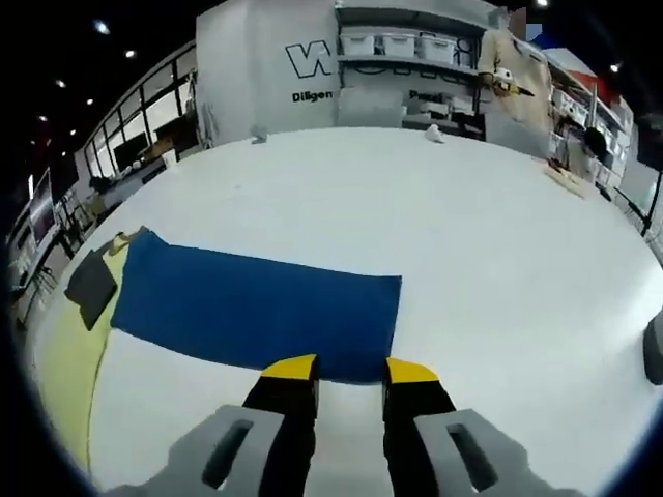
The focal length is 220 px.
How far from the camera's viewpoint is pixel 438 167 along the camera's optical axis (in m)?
0.396

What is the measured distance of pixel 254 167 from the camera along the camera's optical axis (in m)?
0.457

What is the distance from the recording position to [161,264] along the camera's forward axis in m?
0.210

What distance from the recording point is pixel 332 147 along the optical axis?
52.5cm

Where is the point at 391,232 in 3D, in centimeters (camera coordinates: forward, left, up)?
(23.6, -5.3, 2.9)

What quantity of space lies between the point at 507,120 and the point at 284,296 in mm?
1168

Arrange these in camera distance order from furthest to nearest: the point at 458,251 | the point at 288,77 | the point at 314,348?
the point at 288,77, the point at 458,251, the point at 314,348

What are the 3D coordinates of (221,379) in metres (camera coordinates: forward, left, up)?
(0.122, 0.087, -0.087)

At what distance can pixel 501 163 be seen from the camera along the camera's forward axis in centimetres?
46.9

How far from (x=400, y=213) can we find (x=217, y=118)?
8.906ft

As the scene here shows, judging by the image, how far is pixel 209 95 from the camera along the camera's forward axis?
64.32 inches

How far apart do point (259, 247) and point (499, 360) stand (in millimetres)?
252

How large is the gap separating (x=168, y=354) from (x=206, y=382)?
0.053 meters

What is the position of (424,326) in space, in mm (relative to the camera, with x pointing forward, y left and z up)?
(151, -61, -51)

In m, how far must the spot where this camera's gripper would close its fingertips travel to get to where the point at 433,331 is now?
0.059

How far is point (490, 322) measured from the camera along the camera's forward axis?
14.5 centimetres

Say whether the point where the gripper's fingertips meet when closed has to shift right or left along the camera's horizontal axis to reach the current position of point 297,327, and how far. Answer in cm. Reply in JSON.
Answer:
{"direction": "left", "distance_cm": 4.4}

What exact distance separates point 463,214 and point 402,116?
143.8cm

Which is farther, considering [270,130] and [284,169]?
[270,130]

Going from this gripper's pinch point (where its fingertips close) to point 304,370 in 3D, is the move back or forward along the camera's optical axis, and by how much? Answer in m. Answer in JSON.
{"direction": "back", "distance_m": 0.037}

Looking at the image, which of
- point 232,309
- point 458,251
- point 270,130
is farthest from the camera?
point 270,130

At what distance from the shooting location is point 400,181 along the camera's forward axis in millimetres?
338

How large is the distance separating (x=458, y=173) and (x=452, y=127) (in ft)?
5.395

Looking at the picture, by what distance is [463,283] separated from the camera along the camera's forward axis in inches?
7.00

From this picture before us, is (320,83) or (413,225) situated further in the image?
(320,83)

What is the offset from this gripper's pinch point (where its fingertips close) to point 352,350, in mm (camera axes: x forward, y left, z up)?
(10, 5, -6)

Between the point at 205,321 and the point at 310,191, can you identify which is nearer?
the point at 205,321
